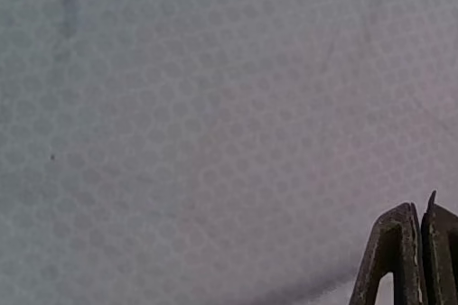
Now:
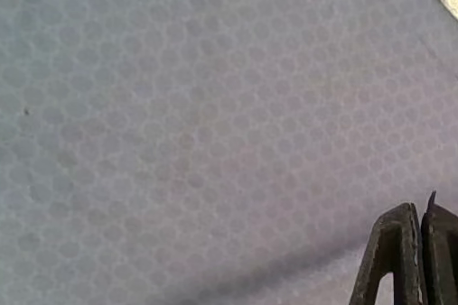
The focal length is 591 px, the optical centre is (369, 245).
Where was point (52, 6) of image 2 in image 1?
[79, 65]
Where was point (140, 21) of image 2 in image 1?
[155, 77]
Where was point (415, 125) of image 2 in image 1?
[402, 168]
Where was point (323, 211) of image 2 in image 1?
[317, 246]
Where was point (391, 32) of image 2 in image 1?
[381, 84]
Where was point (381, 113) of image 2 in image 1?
[371, 157]
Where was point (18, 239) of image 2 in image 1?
[40, 271]
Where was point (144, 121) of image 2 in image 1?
[156, 165]
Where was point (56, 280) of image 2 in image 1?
out of view
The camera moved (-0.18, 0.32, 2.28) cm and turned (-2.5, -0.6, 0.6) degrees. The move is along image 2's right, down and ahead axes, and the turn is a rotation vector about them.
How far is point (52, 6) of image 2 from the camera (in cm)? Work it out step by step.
Match in image 1: (79, 65)
Lens distortion: too large to triangulate
Depth by eye: about 18.8 cm
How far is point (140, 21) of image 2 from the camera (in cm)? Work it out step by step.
Match in image 1: (155, 77)
Lens distortion: small
With the camera's turn undone = (155, 77) rotated by (2.5, 0.6, -0.6) degrees = (157, 52)
Parallax in y = 52 - 21 = 31 px
Pixels from centre = 52 - 245 = -193 px
Depth = (focal length * move down - pixels from centre * move ahead) / parallax = (591 * 0.32 - (-193) * 2.28) / 31 = (189.12 - (-440.04)) / 31 = 629.16 / 31 = 20.3 cm
